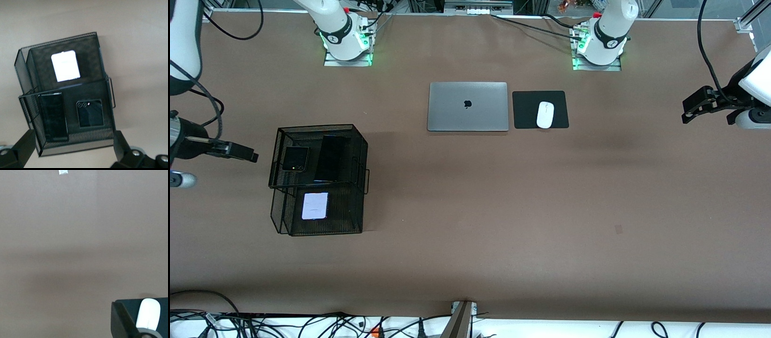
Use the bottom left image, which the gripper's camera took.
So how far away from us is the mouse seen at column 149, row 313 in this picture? It's roughly 60.9 centimeters from the lens.
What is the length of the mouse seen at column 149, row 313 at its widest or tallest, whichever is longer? Best guess, 8.7 centimeters.
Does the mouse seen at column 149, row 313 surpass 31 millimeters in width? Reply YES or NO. YES
